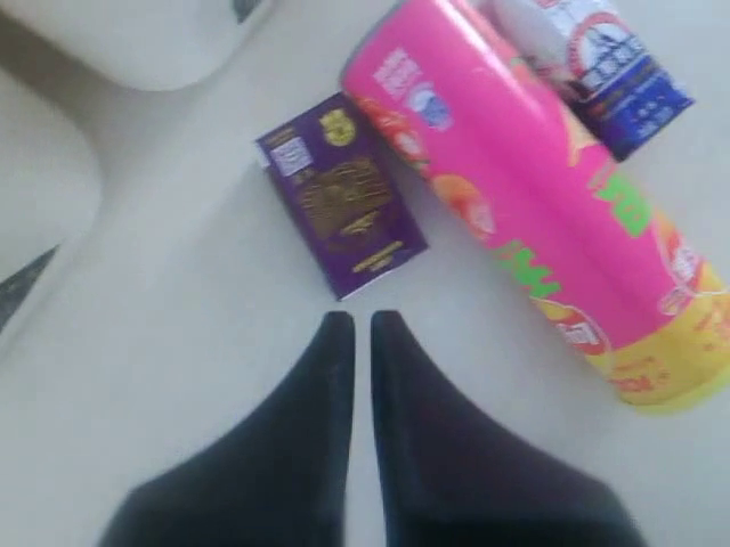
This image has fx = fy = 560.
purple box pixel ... [340, 194]
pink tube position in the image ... [536, 194]
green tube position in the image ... Not found
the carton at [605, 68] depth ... 25.1 cm
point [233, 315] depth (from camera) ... 28.9 cm
